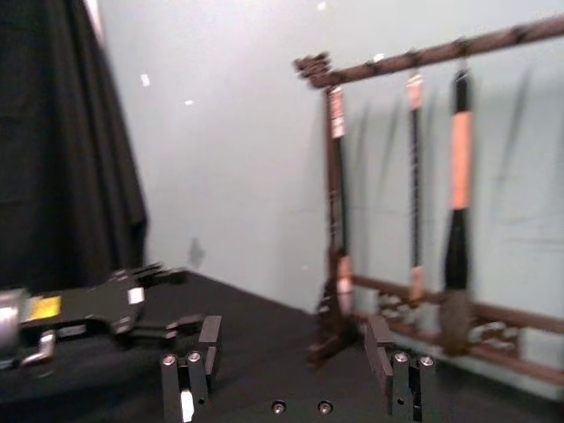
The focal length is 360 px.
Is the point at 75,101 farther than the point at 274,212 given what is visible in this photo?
Yes

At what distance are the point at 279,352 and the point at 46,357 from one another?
26.5 cm

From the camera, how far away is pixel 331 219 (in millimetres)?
418

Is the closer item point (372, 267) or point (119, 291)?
point (119, 291)

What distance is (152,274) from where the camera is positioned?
14.57 inches

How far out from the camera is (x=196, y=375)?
0.427ft

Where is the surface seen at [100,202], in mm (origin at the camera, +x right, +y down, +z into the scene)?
(-450, -23, 880)

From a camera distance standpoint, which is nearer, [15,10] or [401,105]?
[401,105]

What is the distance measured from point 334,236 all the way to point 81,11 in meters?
0.87

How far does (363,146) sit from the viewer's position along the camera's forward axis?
17.92 inches

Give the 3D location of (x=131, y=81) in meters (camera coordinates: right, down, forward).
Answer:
(-0.377, -0.326, 0.889)

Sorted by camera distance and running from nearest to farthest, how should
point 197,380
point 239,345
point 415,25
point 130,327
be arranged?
1. point 197,380
2. point 130,327
3. point 415,25
4. point 239,345

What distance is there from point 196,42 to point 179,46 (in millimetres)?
58

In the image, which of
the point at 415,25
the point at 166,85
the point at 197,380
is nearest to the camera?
the point at 197,380

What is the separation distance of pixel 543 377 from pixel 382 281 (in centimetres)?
15.8

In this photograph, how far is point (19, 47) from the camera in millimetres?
798

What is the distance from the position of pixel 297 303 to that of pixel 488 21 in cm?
44.9

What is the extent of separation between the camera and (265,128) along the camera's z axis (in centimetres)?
58.5

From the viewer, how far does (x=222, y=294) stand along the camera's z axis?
2.200ft

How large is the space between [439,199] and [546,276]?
12.1 cm

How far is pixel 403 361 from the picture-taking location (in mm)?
135

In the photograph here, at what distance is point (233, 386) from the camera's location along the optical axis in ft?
1.31

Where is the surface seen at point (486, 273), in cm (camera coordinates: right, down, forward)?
(21.2, 6.4, 37.2)
